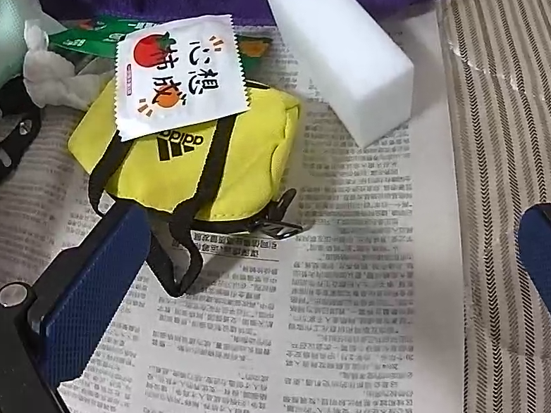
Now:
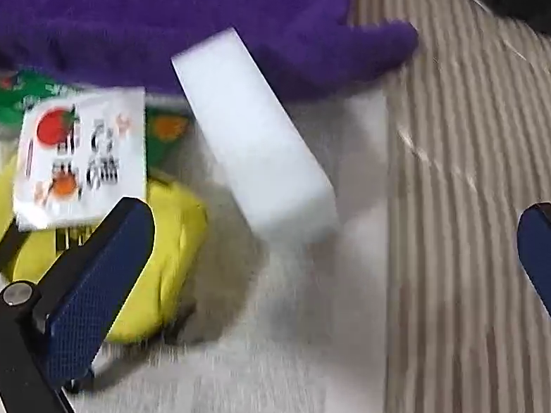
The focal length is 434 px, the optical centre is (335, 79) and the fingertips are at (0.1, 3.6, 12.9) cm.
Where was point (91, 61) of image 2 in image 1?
[171, 1]
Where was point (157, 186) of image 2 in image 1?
[257, 89]
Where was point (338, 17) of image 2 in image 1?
out of view
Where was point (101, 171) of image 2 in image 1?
[202, 81]
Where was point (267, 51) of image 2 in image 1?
out of view
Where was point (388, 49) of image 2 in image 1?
out of view
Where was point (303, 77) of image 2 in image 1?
out of view
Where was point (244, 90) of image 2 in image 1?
[333, 1]
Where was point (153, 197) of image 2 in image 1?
[256, 97]
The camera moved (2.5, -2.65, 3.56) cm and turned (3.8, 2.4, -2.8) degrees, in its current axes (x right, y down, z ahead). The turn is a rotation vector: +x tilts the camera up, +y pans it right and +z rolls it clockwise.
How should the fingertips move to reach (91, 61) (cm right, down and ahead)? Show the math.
In image 1: (171, 1)
Lens distortion: too large to triangulate
Depth ≈ 20.2 cm
Right of the camera ≈ -12.8 cm
Down from the camera ≈ -1.0 cm
From the fingertips = (right, down, depth) − fingertips = (-12.8, -1.0, 20.2) − (0.1, 3.6, 12.9) = (-12.9, -4.6, 7.3) cm
Would the fingertips close on that exact spot? no
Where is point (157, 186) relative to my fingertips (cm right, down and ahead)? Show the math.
In image 1: (257, 89)
Lens distortion: too large to triangulate
Depth ≈ 15.7 cm
Right of the camera ≈ -7.0 cm
Down from the camera ≈ 4.2 cm
From the fingertips = (right, down, depth) − fingertips = (-7.0, 4.2, 15.7) − (0.1, 3.6, 12.9) = (-7.1, 0.6, 2.8) cm
Would the fingertips close on that exact spot? no
